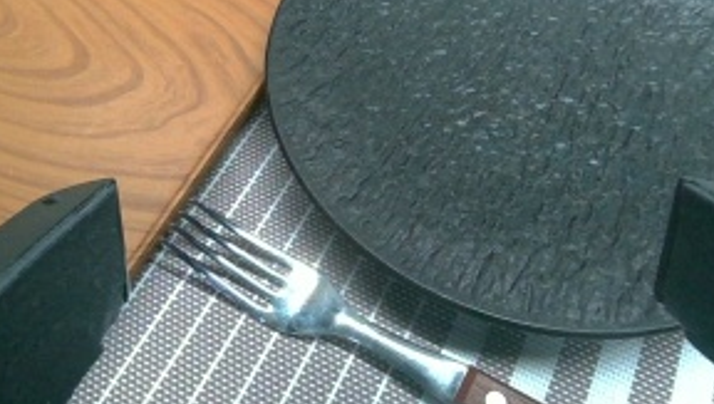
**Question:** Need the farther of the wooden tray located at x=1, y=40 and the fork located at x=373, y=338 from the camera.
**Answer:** the wooden tray

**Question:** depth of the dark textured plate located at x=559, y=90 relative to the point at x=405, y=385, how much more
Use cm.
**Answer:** approx. 3.4 cm

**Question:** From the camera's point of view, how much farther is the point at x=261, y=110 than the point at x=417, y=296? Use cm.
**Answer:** approx. 2.9 cm

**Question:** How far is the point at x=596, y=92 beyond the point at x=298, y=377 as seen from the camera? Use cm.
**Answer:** approx. 3.4 cm

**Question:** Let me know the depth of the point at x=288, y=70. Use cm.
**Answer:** approx. 20.1 cm

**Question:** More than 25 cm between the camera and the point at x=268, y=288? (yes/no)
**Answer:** no

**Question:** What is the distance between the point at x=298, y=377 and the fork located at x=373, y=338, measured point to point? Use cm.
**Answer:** approx. 2.7 cm

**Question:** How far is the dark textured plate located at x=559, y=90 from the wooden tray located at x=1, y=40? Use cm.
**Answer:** approx. 24.1 cm

